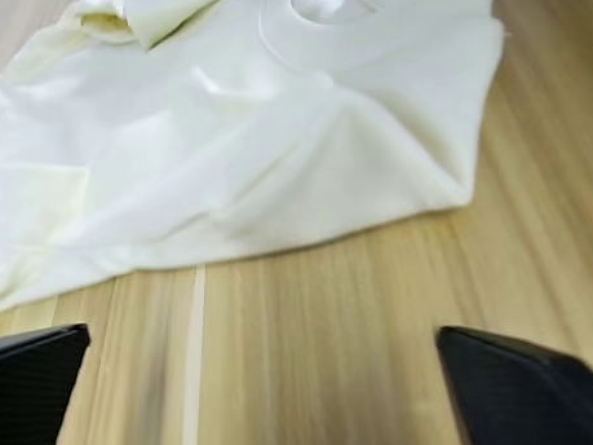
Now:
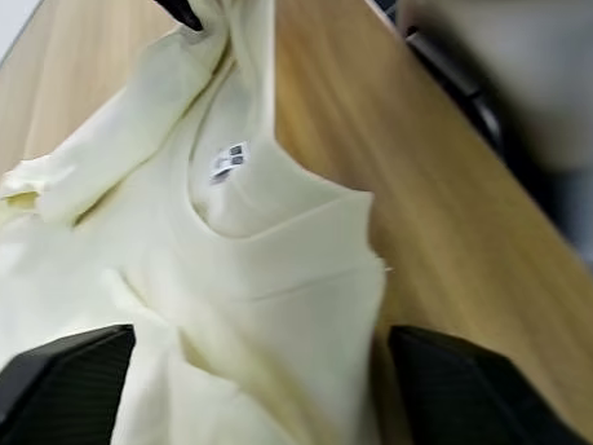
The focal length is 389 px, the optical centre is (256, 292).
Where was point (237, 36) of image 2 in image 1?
out of view
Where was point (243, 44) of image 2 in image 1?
out of view
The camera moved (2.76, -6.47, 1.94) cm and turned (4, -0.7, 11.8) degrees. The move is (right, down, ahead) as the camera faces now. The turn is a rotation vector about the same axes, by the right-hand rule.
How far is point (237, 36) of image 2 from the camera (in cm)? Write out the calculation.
Same point in image 1: out of view, so can't triangulate
Depth by eye ≈ 16.8 cm
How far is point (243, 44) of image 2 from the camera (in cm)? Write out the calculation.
Same point in image 1: out of view, so can't triangulate
Depth by eye ≈ 16.4 cm
